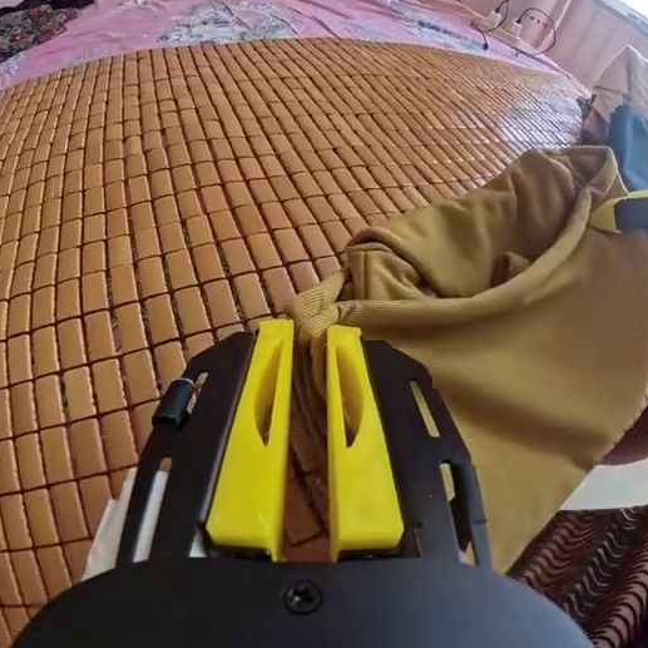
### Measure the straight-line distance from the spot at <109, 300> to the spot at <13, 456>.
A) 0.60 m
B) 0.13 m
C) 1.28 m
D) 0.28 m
B) 0.13 m

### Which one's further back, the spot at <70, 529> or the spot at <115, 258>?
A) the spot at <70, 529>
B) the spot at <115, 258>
B) the spot at <115, 258>

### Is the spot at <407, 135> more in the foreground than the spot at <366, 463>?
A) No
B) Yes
A) No

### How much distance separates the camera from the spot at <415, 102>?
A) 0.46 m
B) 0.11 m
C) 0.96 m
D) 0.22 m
A) 0.46 m

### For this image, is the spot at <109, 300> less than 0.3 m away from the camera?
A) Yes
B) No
A) Yes

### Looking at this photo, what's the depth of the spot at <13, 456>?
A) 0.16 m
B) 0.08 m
A) 0.16 m

